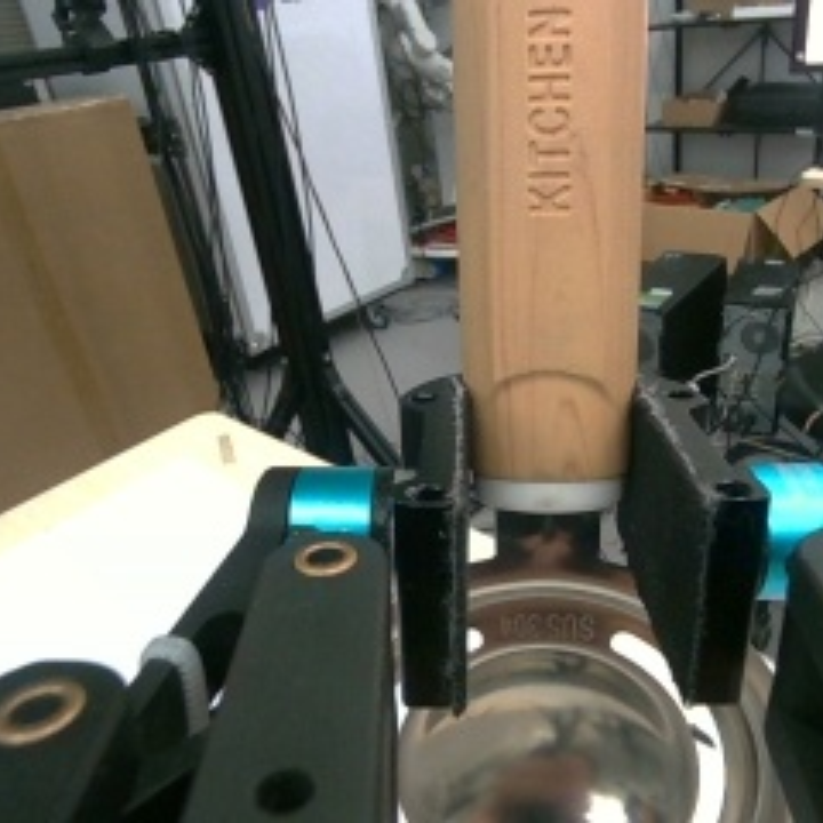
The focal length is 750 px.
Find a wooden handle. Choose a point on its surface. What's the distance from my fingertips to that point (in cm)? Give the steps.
Where the fingertips would meet: pixel (528, 454), depth ≈ 11.2 cm
Wooden handle: pixel (546, 56), depth ≈ 9.0 cm
Ahead = object depth - fingertip depth = 9.0 - 11.2 = -2.2 cm
Right of the fingertips ≈ 0.1 cm
Down from the fingertips ≈ -4.9 cm
Straight-line distance = sqrt(ahead^2 + right^2 + down^2) = sqrt((-2.2)^2 + 0.1^2 + (-4.9)^2) = 5.4 cm
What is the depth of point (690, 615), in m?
0.08
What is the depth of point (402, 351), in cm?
248.3
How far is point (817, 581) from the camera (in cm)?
6.4
